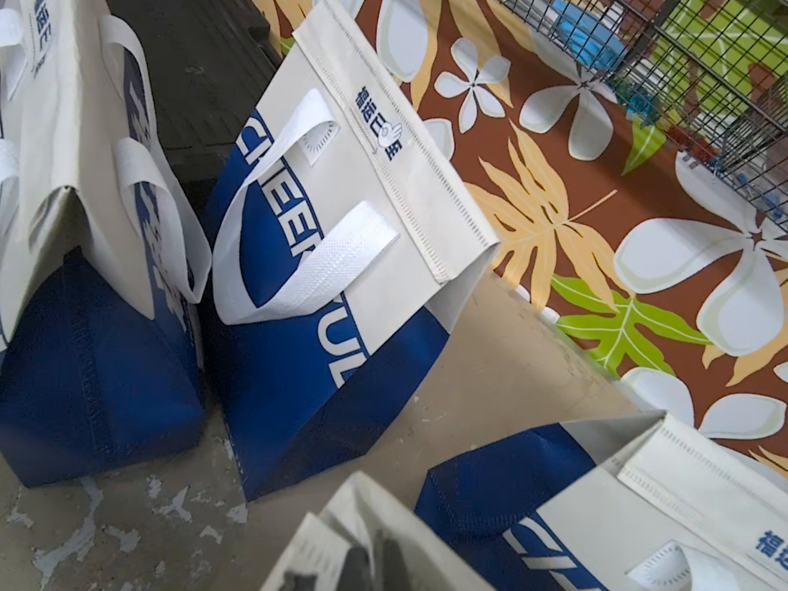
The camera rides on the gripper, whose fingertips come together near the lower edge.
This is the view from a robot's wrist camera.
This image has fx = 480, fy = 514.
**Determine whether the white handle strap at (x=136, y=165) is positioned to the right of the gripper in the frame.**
no

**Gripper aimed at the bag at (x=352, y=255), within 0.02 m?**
yes

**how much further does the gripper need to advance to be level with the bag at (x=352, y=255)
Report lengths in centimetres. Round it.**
17

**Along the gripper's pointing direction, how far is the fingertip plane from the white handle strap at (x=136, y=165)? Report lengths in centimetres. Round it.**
14

